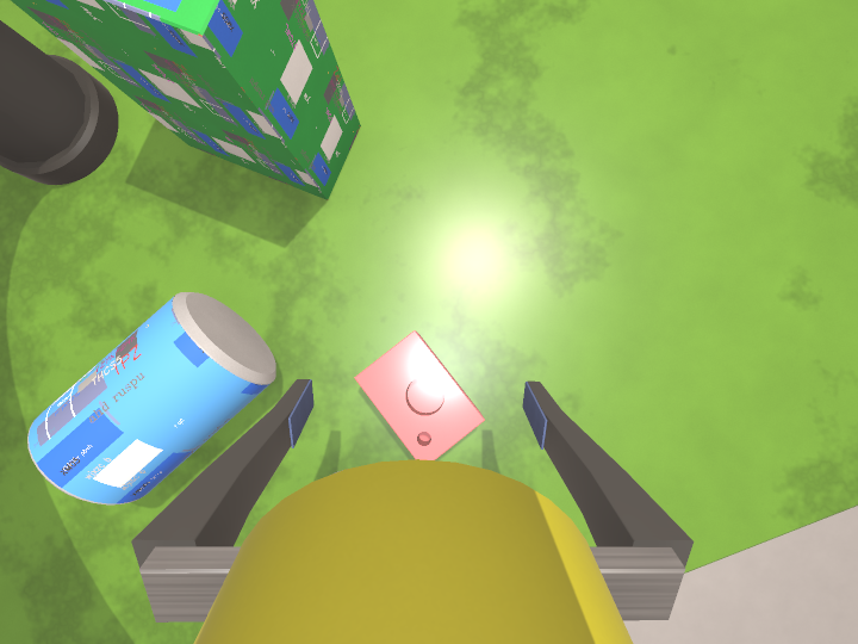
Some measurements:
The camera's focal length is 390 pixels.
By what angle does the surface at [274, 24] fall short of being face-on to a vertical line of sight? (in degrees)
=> 90°
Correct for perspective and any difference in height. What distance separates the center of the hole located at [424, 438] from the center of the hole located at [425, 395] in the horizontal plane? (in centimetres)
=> 2.5 cm
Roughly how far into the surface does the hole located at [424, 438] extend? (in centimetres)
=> 1.4 cm
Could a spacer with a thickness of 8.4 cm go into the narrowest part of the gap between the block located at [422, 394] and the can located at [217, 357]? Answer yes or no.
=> No
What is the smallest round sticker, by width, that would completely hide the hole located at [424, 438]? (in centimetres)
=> 0.8 cm
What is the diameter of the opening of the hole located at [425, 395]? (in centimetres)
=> 2.3 cm
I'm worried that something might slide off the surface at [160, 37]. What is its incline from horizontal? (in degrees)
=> 90°
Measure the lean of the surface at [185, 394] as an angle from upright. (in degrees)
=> 57°
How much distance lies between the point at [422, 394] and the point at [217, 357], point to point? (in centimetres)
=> 11.6 cm
